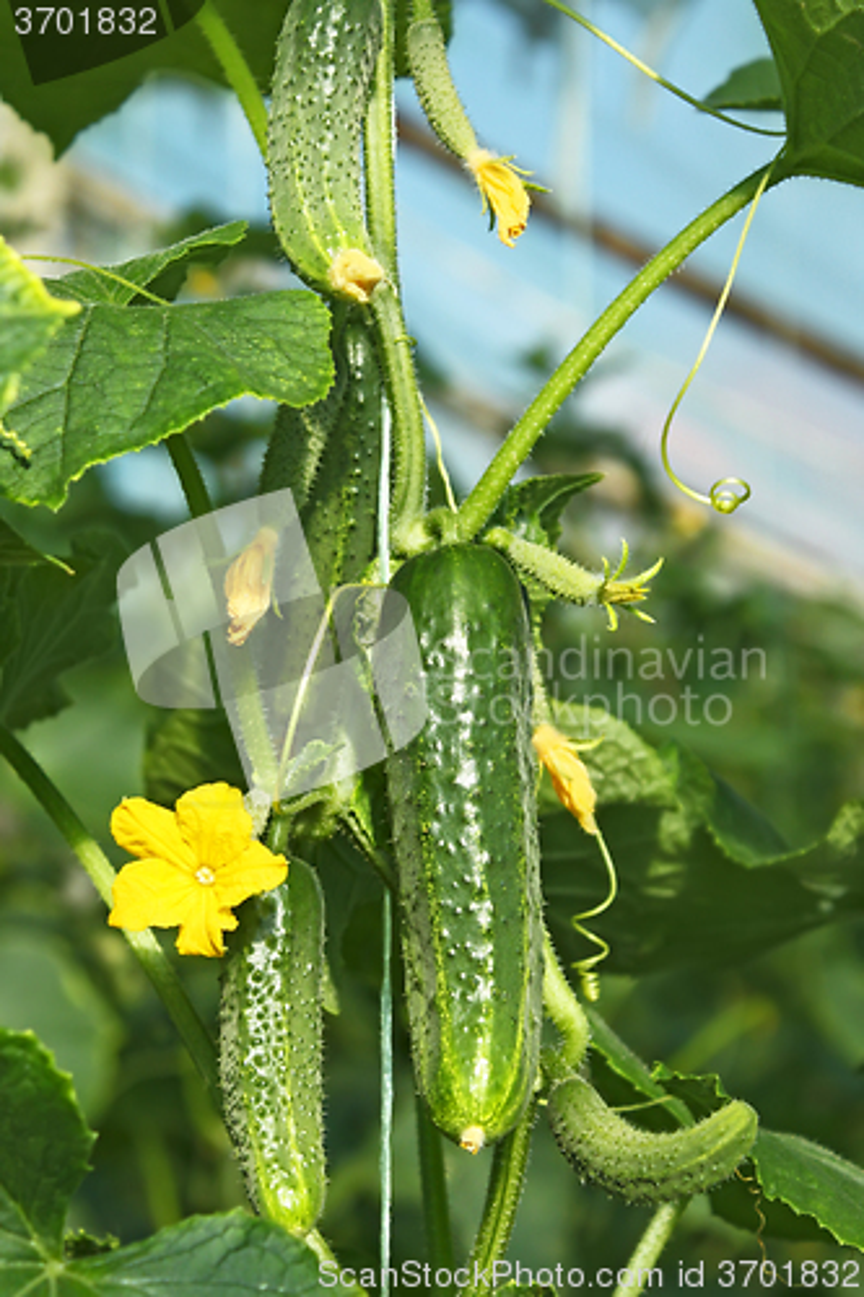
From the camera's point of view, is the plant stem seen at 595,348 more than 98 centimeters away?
No

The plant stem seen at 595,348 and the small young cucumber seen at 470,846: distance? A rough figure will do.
10 centimeters

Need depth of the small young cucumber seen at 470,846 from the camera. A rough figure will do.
37 centimeters

